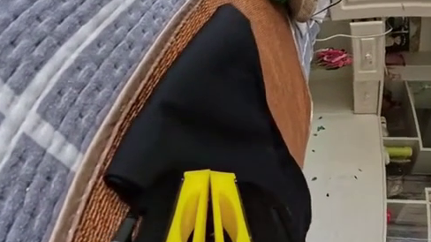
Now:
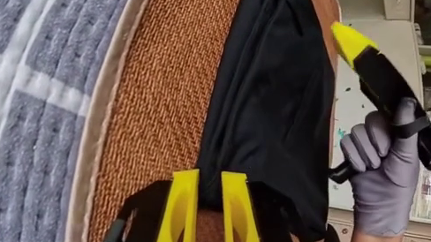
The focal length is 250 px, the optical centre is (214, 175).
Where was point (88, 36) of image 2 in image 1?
[93, 101]
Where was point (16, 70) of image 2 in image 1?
[27, 114]
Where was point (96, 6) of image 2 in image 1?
[105, 76]
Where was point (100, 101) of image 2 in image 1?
[90, 161]
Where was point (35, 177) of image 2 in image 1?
[22, 217]
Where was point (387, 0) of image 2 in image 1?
[356, 95]
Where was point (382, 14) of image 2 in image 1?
[351, 108]
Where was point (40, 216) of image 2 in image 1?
out of view
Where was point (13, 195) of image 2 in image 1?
out of view
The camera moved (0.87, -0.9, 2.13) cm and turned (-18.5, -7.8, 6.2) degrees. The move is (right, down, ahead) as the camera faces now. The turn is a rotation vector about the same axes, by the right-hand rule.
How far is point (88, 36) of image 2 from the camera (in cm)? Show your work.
In image 1: (93, 101)
Lens distortion: too large to triangulate
Depth ~ 16.9 cm
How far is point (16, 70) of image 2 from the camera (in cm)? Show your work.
In image 1: (27, 114)
Lens distortion: too large to triangulate
Depth ~ 12.8 cm
